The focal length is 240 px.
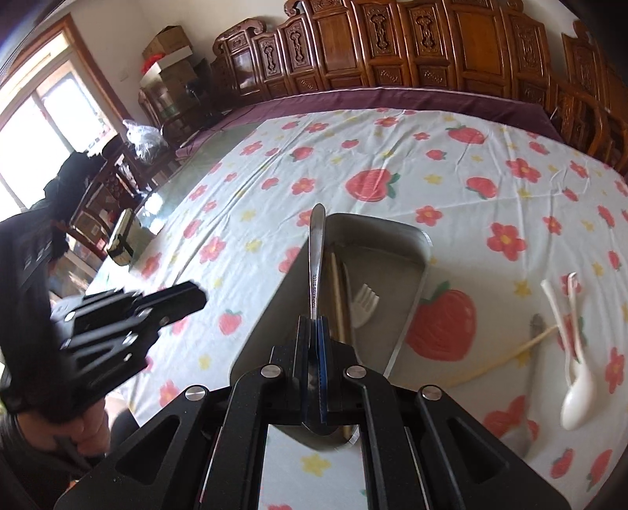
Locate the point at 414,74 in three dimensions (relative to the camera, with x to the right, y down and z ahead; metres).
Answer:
(0.471, -0.880, 0.784)

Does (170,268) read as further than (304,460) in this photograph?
Yes

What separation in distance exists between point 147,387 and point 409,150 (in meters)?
0.57

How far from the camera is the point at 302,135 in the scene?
52.0 centimetres

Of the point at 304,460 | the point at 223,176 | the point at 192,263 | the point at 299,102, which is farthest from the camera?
the point at 299,102

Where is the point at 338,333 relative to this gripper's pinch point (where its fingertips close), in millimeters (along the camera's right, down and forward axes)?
(24, 29, 95)

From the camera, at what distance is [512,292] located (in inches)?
7.54

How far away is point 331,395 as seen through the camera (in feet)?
0.24

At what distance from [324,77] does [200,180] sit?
98.0 centimetres

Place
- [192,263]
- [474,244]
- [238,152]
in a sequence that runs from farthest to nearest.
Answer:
[238,152] > [192,263] > [474,244]

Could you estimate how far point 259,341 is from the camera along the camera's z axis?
215 millimetres

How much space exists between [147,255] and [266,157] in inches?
14.03

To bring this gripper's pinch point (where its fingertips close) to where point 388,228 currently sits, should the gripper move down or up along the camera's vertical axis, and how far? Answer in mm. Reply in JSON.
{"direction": "up", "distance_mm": 73}

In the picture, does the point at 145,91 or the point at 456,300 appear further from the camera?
the point at 145,91

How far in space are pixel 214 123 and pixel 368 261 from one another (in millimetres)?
1620

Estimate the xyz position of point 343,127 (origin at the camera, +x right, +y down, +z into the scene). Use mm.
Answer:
(69, -312, 483)

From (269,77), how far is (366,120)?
1173mm

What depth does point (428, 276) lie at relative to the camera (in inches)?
9.36

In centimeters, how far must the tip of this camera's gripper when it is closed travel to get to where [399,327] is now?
12.5

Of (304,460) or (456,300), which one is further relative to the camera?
(456,300)

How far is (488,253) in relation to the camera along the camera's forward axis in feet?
0.74

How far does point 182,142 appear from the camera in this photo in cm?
137.3

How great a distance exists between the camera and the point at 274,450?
7.25 inches

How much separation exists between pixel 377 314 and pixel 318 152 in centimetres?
35.0

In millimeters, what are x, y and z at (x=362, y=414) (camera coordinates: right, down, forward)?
(16, 49, 67)

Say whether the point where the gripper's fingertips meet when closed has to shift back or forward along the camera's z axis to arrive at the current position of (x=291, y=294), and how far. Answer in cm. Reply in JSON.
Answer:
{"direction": "forward", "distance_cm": 11.2}

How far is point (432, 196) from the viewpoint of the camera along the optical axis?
0.970ft
